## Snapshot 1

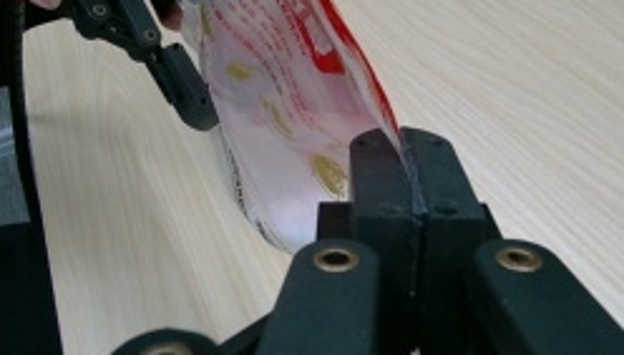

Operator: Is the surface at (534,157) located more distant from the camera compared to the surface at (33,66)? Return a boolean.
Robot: false
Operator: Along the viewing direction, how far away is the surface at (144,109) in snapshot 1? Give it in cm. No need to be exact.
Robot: ~45 centimetres
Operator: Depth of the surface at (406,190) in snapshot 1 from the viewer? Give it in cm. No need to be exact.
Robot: ~9 centimetres
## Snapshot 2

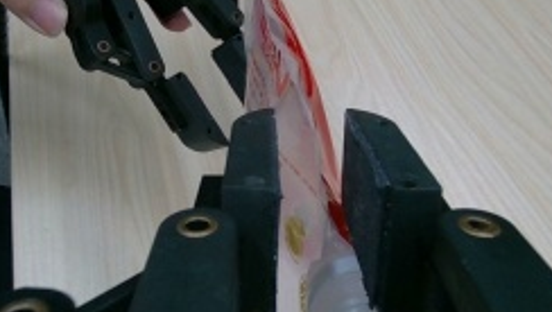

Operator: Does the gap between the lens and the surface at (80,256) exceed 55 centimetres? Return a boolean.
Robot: false
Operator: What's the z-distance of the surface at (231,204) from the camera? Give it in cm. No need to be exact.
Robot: ~8 centimetres
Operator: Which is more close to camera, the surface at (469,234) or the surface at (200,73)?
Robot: the surface at (469,234)
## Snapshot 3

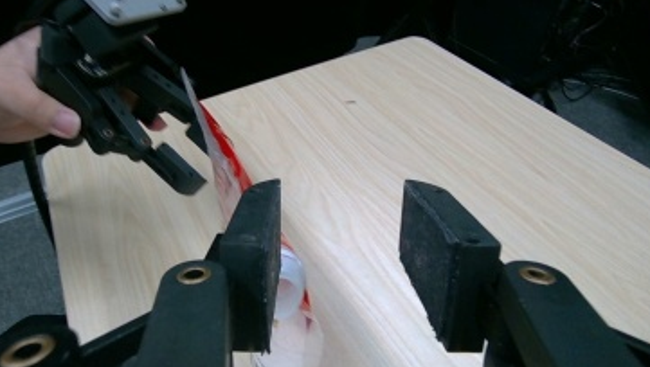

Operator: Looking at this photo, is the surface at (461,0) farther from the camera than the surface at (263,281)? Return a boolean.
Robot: true
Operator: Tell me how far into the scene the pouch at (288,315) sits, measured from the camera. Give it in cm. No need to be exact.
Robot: ~22 centimetres
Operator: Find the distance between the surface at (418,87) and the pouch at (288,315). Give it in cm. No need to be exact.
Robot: ~43 centimetres
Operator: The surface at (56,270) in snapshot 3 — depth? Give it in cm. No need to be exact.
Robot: ~101 centimetres
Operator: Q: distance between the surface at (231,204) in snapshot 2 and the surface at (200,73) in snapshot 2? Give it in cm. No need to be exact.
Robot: ~31 centimetres
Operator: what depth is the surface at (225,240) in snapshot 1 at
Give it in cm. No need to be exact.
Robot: ~36 centimetres
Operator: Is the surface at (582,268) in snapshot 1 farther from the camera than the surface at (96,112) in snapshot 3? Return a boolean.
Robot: true
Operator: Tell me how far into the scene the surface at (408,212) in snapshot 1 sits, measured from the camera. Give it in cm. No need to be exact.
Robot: ~8 centimetres
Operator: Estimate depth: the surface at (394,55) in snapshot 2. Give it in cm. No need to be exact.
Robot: ~39 centimetres
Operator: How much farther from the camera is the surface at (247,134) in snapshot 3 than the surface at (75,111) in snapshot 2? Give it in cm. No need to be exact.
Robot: 14 centimetres
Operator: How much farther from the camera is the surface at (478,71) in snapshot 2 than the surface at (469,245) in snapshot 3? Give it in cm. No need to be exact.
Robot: 32 centimetres
